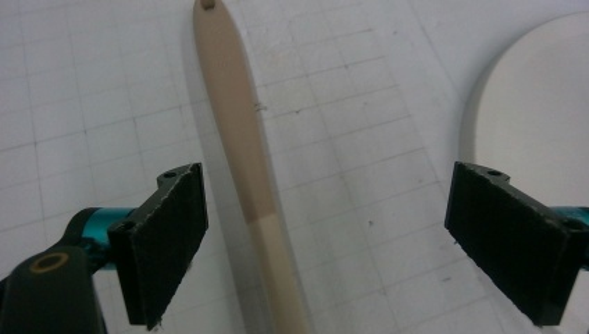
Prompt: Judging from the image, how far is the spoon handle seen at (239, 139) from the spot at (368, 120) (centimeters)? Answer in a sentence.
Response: The spoon handle seen at (239, 139) and the spot at (368, 120) sit about 7.1 centimetres from each other.

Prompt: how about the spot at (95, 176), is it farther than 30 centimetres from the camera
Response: No.

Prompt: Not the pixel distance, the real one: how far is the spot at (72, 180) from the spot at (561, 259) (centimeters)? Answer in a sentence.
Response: Measured in 3D, the distance from the spot at (72, 180) to the spot at (561, 259) is 18.3 centimetres.

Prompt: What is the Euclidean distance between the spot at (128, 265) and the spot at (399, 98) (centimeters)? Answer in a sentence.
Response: The actual distance between the spot at (128, 265) and the spot at (399, 98) is close to 15.3 centimetres.

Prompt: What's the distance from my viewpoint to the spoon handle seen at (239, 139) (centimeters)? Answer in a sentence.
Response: Measured from the camera, the spoon handle seen at (239, 139) is 14.1 centimetres away.

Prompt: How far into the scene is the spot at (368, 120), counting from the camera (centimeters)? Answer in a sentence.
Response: The distance between the lens and the spot at (368, 120) is 16.3 centimetres.

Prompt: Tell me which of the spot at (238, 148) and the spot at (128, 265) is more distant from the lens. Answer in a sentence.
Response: Of the spot at (238, 148) and the spot at (128, 265), the camera is farther from the spot at (238, 148).

